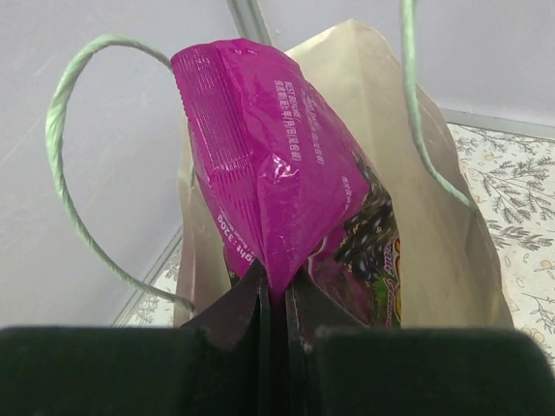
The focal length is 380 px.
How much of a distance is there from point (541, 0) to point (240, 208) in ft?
1.398

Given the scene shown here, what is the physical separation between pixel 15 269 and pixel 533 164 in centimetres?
58.7

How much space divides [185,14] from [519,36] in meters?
0.393

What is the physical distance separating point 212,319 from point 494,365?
0.199ft

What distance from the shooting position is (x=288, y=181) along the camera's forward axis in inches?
4.37

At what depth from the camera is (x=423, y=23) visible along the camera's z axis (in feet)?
1.468

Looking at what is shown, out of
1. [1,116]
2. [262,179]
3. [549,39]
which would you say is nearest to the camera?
[262,179]

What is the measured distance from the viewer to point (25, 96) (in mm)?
354

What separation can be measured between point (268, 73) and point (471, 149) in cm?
42.6

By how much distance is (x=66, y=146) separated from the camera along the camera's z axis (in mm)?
398

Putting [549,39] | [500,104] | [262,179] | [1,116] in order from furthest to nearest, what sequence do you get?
[500,104] → [549,39] → [1,116] → [262,179]

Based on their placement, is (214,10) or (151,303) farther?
(214,10)

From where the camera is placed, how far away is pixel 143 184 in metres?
0.497

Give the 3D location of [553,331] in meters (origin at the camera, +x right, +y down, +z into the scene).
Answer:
(0.257, 0.115, 0.338)

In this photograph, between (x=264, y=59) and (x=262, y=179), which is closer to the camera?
(x=262, y=179)

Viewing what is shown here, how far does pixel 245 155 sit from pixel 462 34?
1.424 feet

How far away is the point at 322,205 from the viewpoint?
0.118 m

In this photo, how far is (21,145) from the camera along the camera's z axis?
1.187ft

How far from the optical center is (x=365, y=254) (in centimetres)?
15.0

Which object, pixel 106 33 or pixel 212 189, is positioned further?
pixel 106 33

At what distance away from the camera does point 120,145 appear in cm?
45.3

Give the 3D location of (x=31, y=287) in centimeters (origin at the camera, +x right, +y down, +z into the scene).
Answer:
(-26.6, 8.6, 40.6)

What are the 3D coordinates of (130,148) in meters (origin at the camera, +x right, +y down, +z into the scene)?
(-0.181, -0.073, 0.464)
